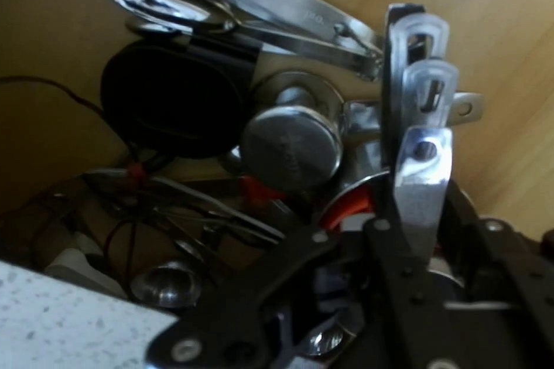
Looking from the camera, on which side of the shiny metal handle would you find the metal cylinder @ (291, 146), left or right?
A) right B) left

B) left

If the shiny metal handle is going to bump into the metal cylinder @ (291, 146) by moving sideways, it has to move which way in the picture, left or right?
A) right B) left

B) left

